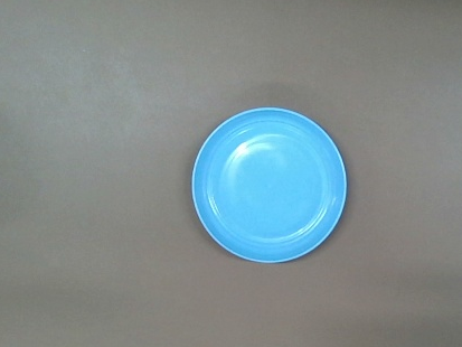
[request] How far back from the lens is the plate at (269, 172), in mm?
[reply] Depth: 569 millimetres.
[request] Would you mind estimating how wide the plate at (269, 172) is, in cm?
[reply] 19.9 centimetres
